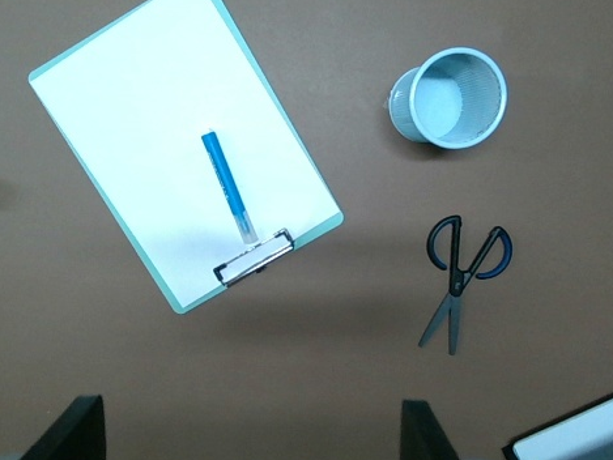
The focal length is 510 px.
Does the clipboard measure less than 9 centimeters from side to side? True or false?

False

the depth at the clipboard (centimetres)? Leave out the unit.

55.2

